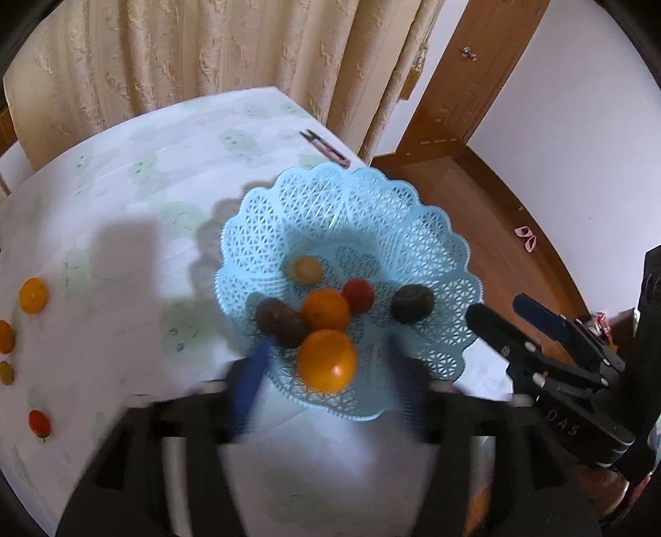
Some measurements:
Q: Camera distance of the yellow-green fruit at pixel (306,271)?
A. 20 cm B. 14 cm
A: A
Q: Can you tell whether the yellow-green fruit at pixel (306,271) is broader than 6 cm?
A. No B. Yes
A: A
Q: Could you check which is nearer to the camera, the blue basket at pixel (368,226) or the smaller orange at pixel (324,308)?
A. the blue basket B. the smaller orange
A: B
